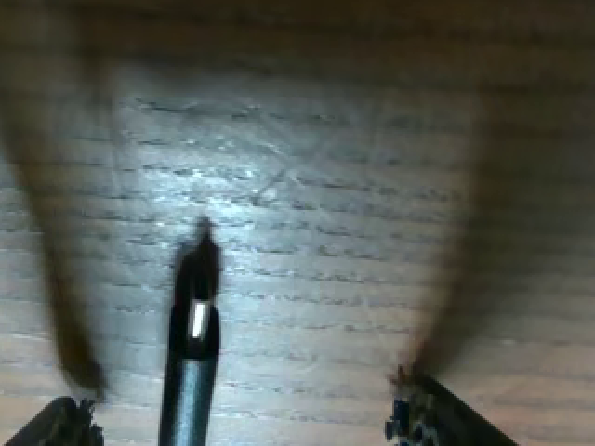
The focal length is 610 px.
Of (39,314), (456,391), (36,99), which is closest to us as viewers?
(36,99)

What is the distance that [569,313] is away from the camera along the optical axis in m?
0.089

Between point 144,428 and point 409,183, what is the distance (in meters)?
0.063

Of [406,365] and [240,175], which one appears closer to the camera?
[240,175]

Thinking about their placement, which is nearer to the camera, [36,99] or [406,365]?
[36,99]

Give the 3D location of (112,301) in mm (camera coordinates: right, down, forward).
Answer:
(-25, 11, 79)

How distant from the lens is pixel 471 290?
83 mm

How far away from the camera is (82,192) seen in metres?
0.066

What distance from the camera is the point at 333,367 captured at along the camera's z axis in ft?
0.307

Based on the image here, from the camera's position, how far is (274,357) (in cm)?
9.0

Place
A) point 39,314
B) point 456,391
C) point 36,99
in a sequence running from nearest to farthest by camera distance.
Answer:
point 36,99 < point 39,314 < point 456,391

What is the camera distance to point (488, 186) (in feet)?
0.233

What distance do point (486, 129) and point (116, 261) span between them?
0.149ft

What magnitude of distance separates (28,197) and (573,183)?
6.2 centimetres

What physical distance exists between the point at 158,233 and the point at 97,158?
0.013 meters

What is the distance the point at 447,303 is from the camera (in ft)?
0.279

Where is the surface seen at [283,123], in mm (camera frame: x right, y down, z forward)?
(-2, -10, 62)

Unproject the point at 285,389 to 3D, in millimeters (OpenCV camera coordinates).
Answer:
(-2, 26, 97)

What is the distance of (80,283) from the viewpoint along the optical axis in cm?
7.6

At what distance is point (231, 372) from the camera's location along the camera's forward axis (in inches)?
3.61

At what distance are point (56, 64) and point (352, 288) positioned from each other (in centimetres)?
4.6

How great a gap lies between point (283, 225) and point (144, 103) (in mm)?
23

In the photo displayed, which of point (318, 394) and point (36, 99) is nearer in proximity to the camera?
point (36, 99)
